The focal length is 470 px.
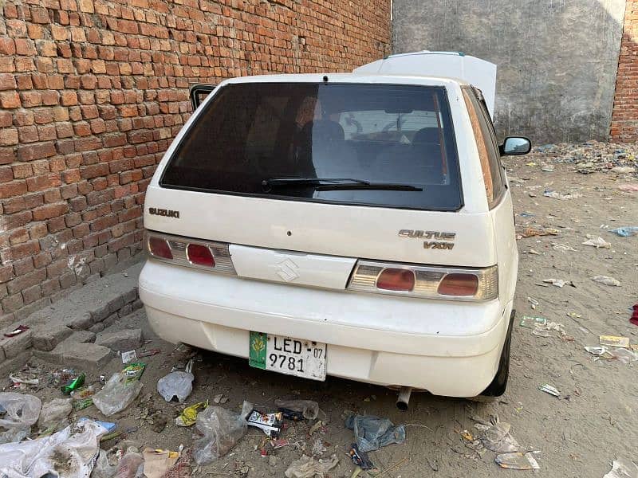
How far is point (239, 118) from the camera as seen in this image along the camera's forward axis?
2516mm

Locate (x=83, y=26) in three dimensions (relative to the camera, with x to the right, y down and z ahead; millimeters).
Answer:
(-1691, -1525, 3400)

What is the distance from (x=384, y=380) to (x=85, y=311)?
221 cm

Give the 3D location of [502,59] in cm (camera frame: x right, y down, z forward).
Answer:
(465, -457, 1205)

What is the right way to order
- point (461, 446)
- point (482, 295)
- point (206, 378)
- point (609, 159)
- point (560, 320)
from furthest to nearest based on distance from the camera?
1. point (609, 159)
2. point (560, 320)
3. point (206, 378)
4. point (461, 446)
5. point (482, 295)

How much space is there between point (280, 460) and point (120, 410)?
0.94 m

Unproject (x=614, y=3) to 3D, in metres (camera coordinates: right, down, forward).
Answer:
(6.86, -5.47, 11.01)

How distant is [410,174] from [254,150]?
2.57 feet

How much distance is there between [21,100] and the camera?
296cm

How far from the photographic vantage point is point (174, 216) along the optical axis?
231 cm

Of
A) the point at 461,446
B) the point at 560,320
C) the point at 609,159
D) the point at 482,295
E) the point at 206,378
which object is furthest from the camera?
the point at 609,159

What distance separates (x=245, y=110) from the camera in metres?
2.54

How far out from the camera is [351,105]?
2336 millimetres

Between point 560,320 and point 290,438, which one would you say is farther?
point 560,320

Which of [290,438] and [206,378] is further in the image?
[206,378]

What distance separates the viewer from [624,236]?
5602 mm

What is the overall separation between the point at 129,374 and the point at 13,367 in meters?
0.72

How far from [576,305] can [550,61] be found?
9.90 metres

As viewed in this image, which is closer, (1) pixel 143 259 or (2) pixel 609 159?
(1) pixel 143 259

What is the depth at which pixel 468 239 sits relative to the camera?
6.22 ft

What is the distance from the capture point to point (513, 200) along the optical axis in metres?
7.54

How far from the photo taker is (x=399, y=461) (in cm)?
220

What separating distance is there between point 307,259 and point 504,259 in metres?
0.88
